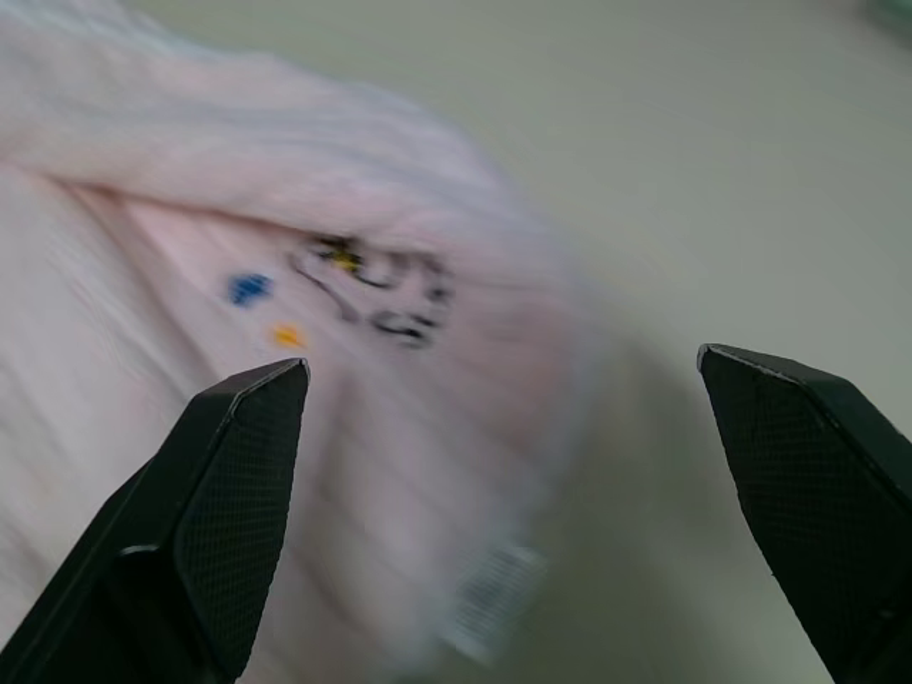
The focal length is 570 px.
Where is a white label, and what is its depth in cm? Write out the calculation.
Pixel: (492, 590)
Opposite edges: (463, 655), (522, 548)
Apparent span = sqrt((522 - 463)**2 + (655 - 548)**2) = 122 px
Actual span ~ 2.2 cm
Depth = focal length * actual span / apparent span = 570 * 2.2 / 122 = 10.3 cm
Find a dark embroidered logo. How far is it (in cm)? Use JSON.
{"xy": [374, 285], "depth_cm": 14.7}
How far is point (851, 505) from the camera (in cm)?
6.3
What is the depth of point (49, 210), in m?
0.132
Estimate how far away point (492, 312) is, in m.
0.147
